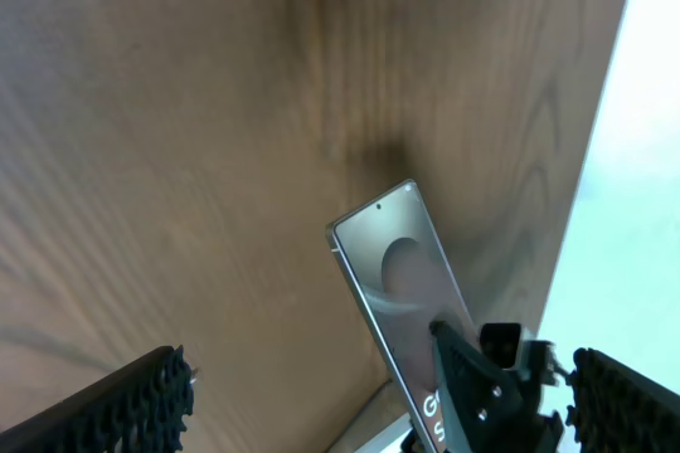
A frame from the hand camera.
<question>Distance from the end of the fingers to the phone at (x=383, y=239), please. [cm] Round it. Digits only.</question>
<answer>15</answer>
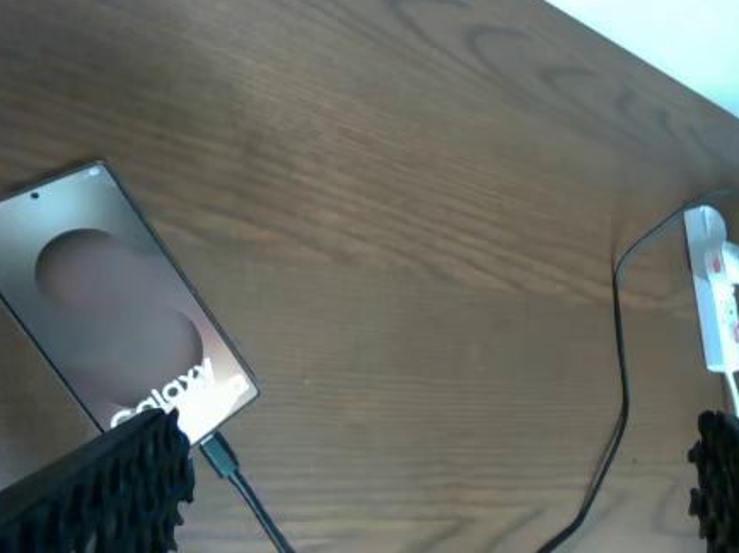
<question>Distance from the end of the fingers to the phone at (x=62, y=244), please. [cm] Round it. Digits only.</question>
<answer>28</answer>
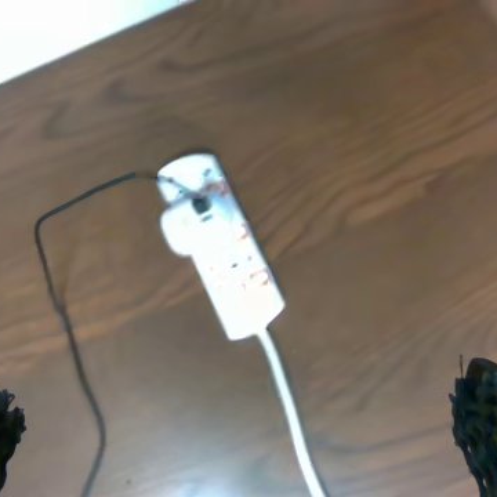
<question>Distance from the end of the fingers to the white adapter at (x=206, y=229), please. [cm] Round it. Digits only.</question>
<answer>36</answer>
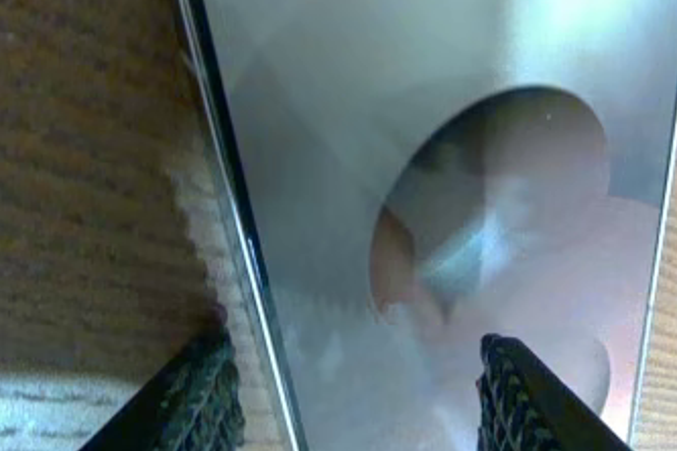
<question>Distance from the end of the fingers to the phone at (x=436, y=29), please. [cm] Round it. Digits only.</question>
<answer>5</answer>
